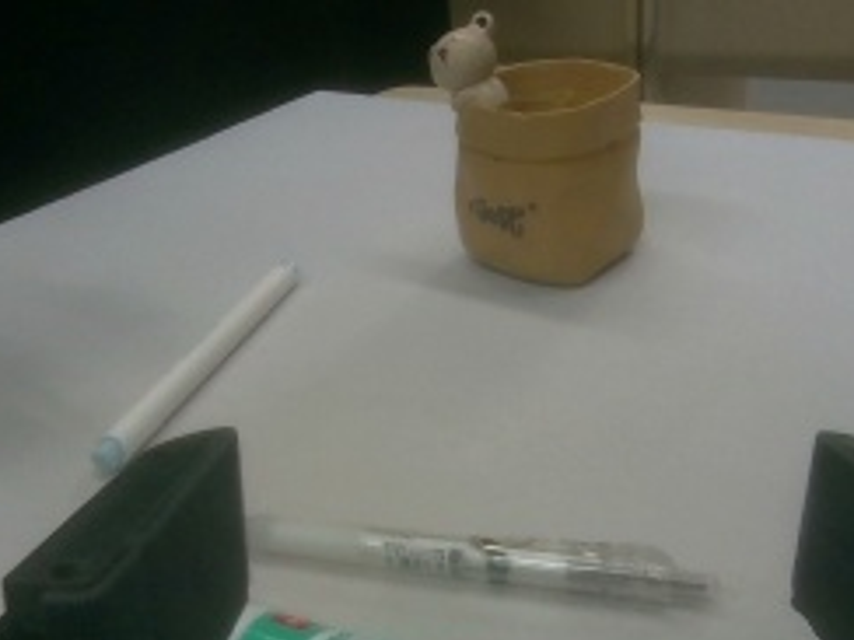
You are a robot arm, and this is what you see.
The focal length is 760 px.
Before the grasp: does the tan pouch-shaped holder fit within a 5 cm grip aperture?
Nope
